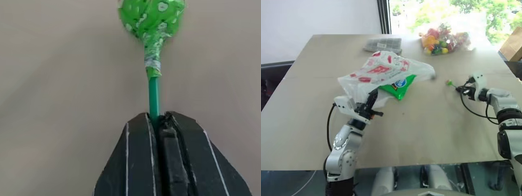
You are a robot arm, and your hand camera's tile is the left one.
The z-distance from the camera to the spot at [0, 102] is 11.4cm.
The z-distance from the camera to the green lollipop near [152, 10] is 11.2cm.
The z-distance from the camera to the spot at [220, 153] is 7.0cm.
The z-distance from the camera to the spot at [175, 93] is 11.0cm.
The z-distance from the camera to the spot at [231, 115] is 10.3cm.
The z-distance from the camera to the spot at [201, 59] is 11.7cm.
